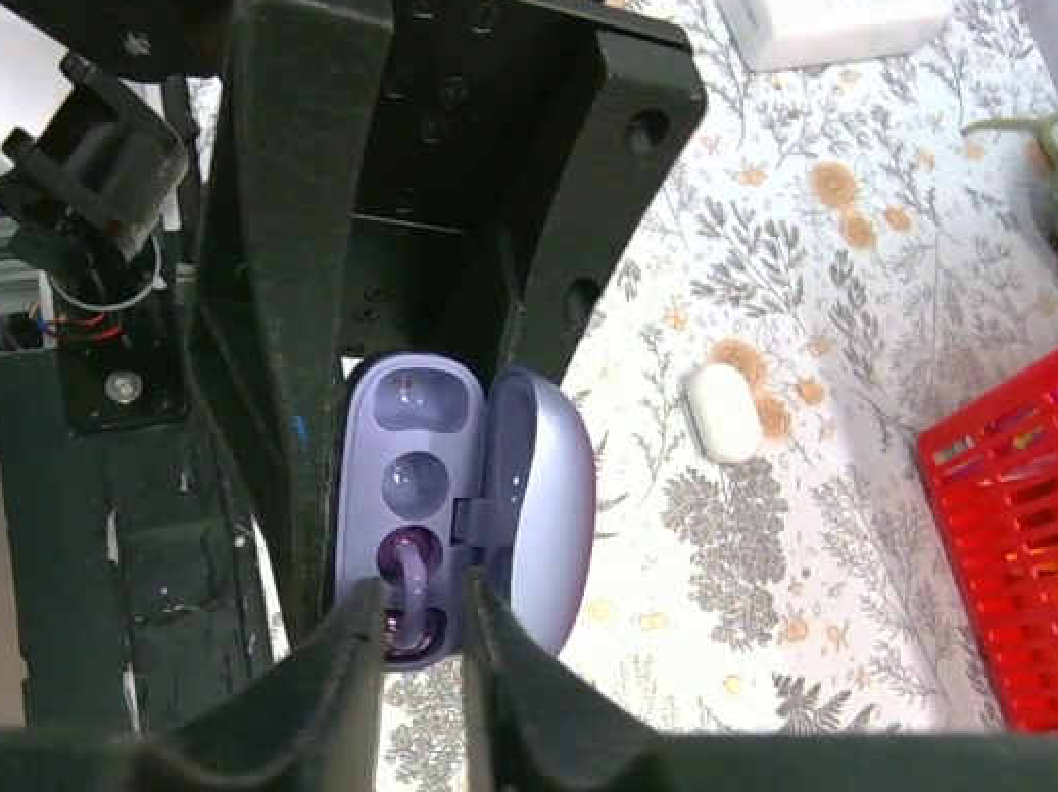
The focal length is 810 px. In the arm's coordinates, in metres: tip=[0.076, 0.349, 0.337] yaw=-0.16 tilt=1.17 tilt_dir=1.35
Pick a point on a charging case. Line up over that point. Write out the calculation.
Charging case: pixel (466, 476)
Going straight down, the gripper lands at: (418, 597)
Offset right in the picture ~ 0.009 m
Offset up in the picture ~ 0.023 m
Picture right, in the arm's axes = (cos(yaw), sin(yaw)) = (cos(-0.16), sin(-0.16)) = (0.987, -0.159)
Picture up, in the arm's axes = (-sin(yaw), cos(yaw)) = (0.159, 0.987)
Move = offset right * picture right + offset up * picture up = 0.009 * (0.987, -0.159) + 0.023 * (0.159, 0.987) = (0.013, 0.021) m
New position = tip + move = (0.076, 0.349) + (0.013, 0.021) = (0.089, 0.370) m
Length of the move = sqrt(0.013**2 + 0.021**2) = 0.025 m
Lined up before moving (within 0.02 m)? 0.025 >= 0.02, so no
